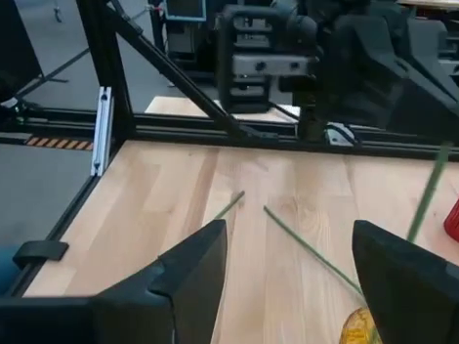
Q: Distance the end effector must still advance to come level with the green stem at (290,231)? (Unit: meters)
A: 0.303m
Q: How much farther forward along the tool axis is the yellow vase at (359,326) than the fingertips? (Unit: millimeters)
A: 111mm
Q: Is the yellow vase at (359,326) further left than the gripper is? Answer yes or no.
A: no
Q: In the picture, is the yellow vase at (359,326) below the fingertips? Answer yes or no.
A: yes
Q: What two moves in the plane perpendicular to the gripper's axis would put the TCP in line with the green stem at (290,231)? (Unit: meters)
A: right by 0.029m, down by 0.176m
